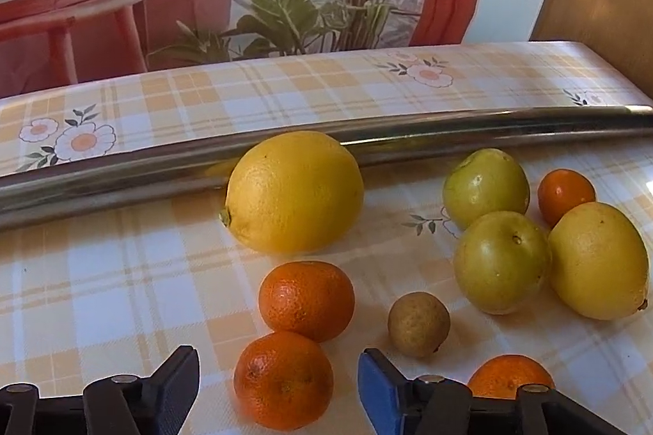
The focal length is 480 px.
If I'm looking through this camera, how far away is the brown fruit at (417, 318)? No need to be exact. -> 19 centimeters
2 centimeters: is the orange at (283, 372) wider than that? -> yes
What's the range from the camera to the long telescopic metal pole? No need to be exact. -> 23 centimeters
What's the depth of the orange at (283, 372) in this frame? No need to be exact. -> 16 centimeters
